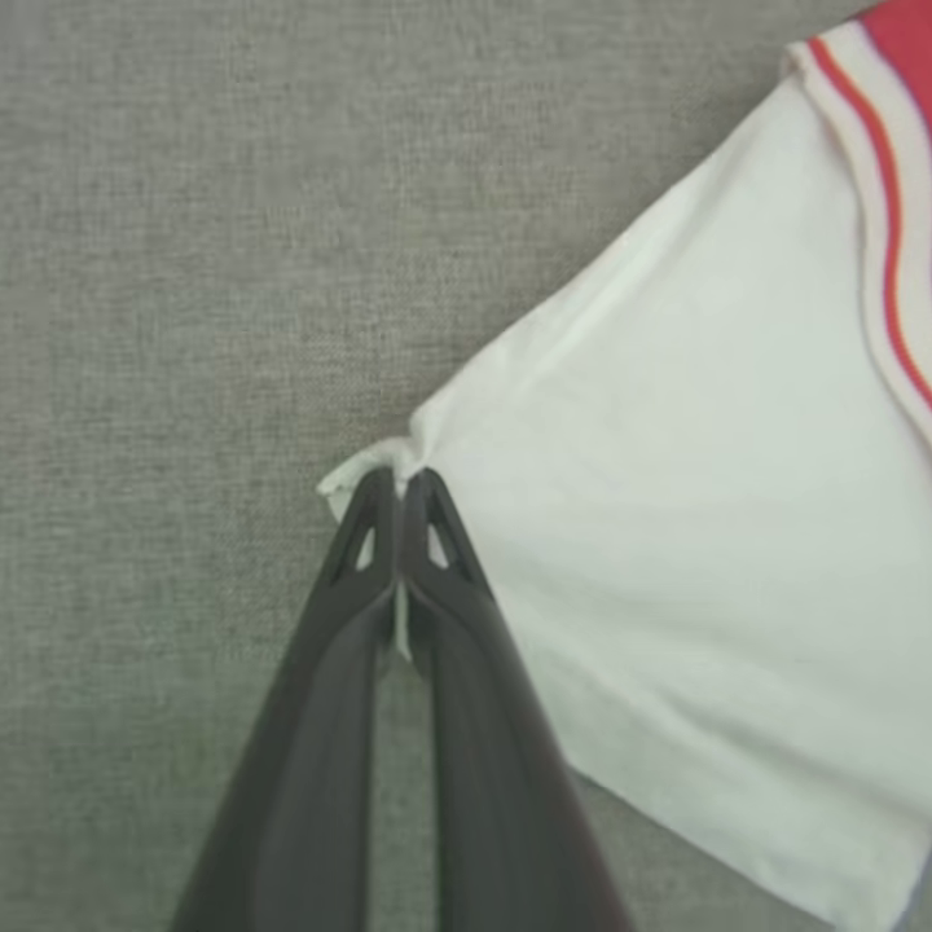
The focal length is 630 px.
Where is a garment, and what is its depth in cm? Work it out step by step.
Position in the image: (821, 451)
Edge pixels: (765, 102), (765, 886)
Apparent size = 886 - 102 = 784 px
Real size ≈ 15.6 cm
Distance = focal length · real size / apparent size = 630 · 15.6 / 784 = 12.5 cm
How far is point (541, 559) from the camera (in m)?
0.117
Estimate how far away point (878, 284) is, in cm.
12.5
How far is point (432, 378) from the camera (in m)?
0.121
